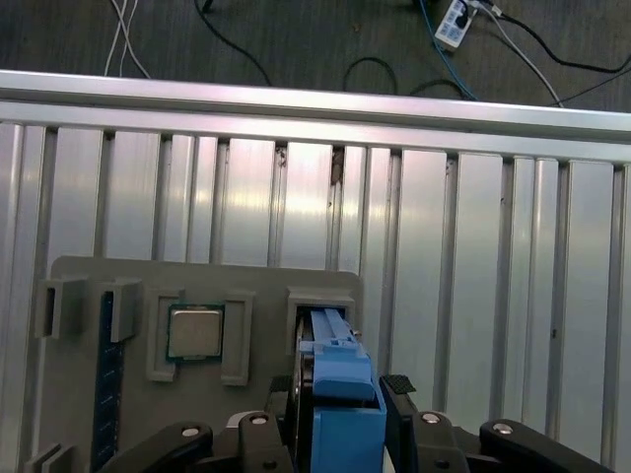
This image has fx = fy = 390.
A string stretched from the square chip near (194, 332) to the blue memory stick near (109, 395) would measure 6.5 centimeters.
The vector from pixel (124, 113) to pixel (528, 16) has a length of 130.4 centimeters.
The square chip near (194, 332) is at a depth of 24.7 centimeters.
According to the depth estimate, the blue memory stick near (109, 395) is 24.2 centimeters from the camera.
